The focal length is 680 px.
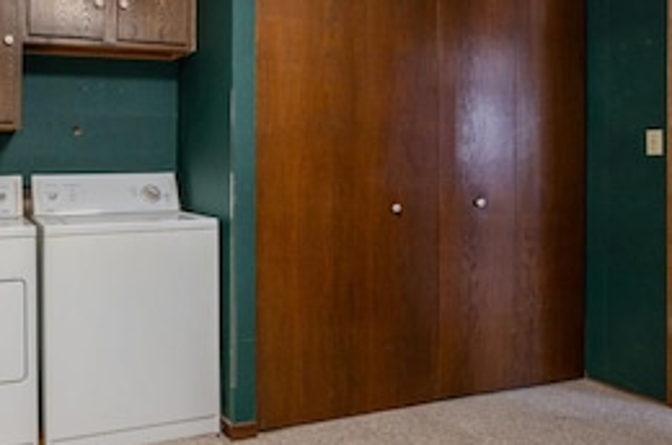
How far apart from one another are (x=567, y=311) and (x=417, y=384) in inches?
38.0

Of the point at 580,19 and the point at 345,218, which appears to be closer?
the point at 345,218

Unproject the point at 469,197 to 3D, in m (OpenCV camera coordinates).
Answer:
(0.60, -0.13, 3.35)

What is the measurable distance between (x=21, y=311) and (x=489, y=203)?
2190mm

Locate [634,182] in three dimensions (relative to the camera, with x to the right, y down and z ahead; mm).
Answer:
(1385, -207, 3471)

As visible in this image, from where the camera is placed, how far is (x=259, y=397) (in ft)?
9.41

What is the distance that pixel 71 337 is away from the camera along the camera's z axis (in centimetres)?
256

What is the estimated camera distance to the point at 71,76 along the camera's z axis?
3155 millimetres

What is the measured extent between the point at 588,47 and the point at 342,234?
5.59ft

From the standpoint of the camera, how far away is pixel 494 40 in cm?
337

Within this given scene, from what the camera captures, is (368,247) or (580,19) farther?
(580,19)

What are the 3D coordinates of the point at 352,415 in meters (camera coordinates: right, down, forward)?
(0.05, 0.84, 3.10)

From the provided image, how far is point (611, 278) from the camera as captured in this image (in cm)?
363

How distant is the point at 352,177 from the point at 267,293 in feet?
2.09

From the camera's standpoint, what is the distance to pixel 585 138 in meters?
3.71

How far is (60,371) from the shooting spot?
255 cm

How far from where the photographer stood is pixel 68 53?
305 centimetres

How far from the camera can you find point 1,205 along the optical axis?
2952 millimetres

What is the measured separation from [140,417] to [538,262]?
2083 millimetres

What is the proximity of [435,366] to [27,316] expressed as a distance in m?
1.85
